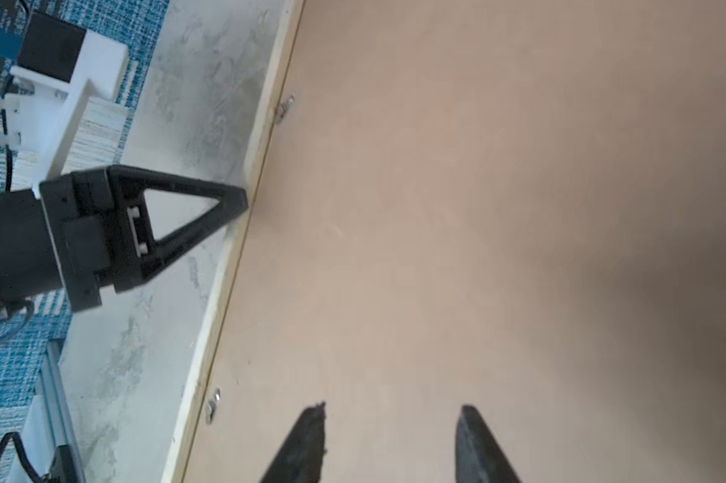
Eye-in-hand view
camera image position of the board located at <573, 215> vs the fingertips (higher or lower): higher
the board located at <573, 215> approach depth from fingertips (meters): 0.076
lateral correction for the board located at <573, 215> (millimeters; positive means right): 72
